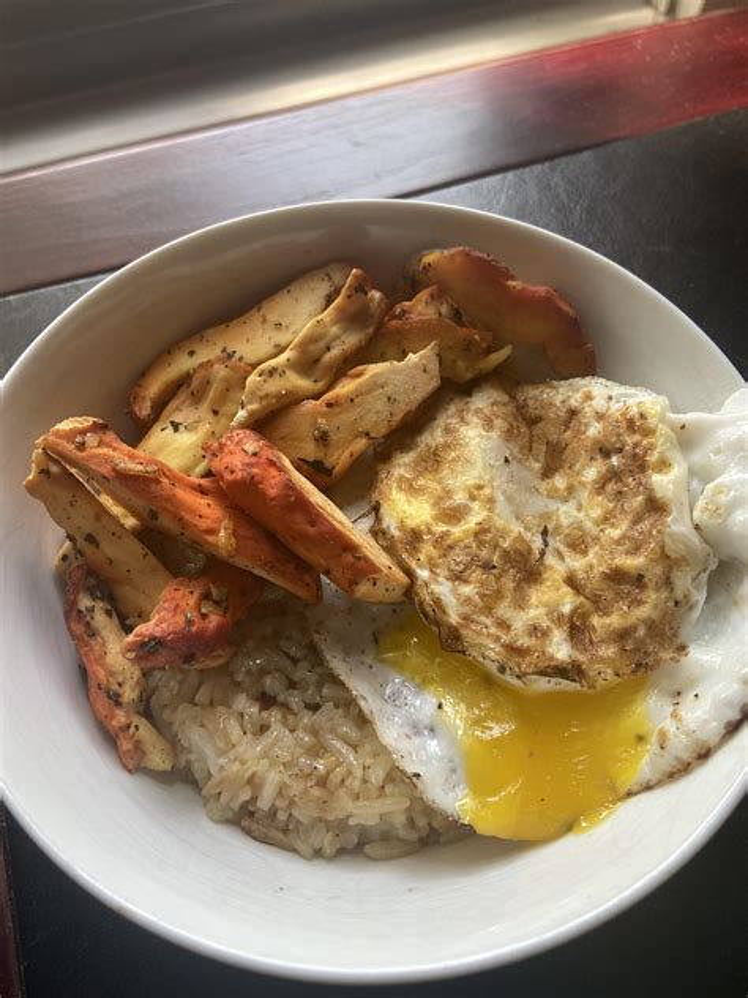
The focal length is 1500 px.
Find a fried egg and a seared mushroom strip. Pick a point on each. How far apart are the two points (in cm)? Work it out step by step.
Fried egg: at (548, 529), depth ≈ 36.9 cm
Seared mushroom strip: at (239, 338), depth ≈ 38.5 cm
Difference in the image plane ≈ 9.2 cm
Depth difference = 38.5 − 36.9 = 1.6 cm
Distance = √(difference in the image plane² + depth difference²) = √(9.2² + 1.6²) = 9.3 cm
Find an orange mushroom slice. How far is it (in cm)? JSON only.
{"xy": [177, 502], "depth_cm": 35.4}
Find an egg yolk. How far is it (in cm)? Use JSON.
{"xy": [527, 741], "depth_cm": 35.4}
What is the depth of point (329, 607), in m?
0.377
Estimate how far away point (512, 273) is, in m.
0.389
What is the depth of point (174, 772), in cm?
36.9
